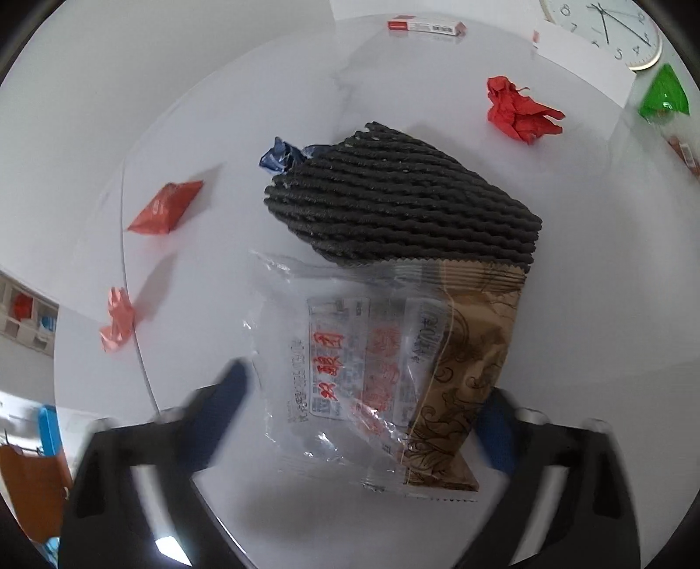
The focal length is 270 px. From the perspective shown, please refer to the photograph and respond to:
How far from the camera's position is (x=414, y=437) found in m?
0.080

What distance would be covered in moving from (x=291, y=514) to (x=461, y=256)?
152 mm

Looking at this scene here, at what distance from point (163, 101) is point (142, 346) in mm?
740

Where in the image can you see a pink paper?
(116, 319)

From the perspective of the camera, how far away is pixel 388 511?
0.310ft

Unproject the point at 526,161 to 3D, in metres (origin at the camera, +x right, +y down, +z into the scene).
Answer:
(0.136, -0.097, 0.157)

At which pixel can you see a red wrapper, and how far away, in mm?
(168,208), 174 mm

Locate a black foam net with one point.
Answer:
(403, 205)

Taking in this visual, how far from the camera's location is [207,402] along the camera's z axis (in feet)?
0.244

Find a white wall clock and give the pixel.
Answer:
(613, 31)

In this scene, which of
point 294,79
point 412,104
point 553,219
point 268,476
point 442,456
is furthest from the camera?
point 294,79

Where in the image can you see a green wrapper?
(665,94)

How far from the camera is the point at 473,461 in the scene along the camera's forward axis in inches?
3.81

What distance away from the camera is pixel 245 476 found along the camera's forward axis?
110 millimetres

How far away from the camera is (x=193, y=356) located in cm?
14.2

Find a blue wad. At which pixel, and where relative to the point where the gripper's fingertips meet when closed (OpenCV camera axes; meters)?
(280, 158), offset (-0.043, -0.116, 0.019)

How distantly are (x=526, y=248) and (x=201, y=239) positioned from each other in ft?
0.687

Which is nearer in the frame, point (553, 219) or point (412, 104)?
point (553, 219)

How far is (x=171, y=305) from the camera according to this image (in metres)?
0.161

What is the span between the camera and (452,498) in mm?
91

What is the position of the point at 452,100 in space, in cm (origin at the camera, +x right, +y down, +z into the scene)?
(9.8, -17.8, 19.7)

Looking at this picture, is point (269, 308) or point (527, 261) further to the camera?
point (269, 308)

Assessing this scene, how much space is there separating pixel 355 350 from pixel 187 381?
0.117 meters
